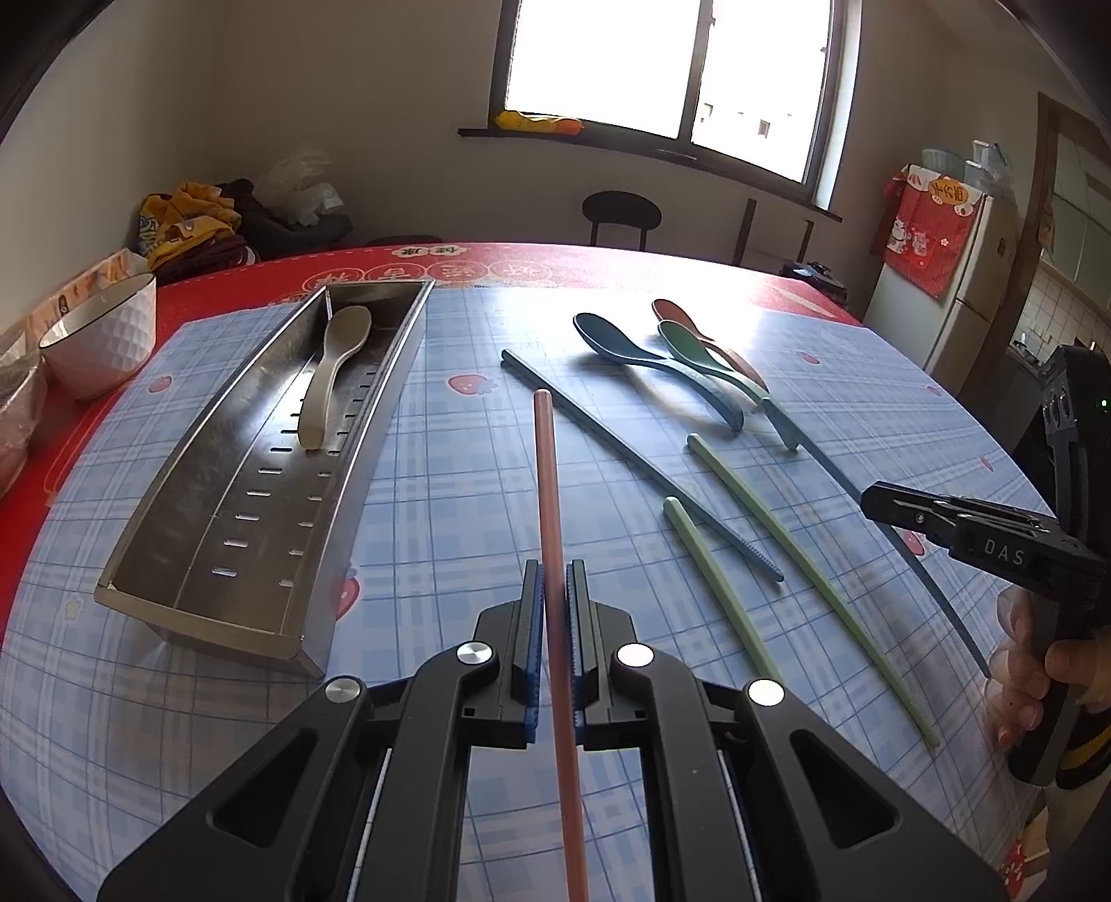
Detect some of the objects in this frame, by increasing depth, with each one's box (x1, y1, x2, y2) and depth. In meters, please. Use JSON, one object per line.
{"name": "metal tray", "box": [94, 280, 433, 677], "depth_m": 0.152}
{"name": "green chopstick", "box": [663, 497, 783, 683], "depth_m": 0.180}
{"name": "beige spoon", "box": [298, 305, 371, 450], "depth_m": 0.272}
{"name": "blue spoon", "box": [573, 312, 744, 432], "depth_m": 0.309}
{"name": "green spoon", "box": [658, 321, 805, 450], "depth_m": 0.319}
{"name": "orange spoon", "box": [652, 298, 769, 391], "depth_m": 0.362}
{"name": "black chair", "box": [582, 191, 662, 251], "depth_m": 1.121}

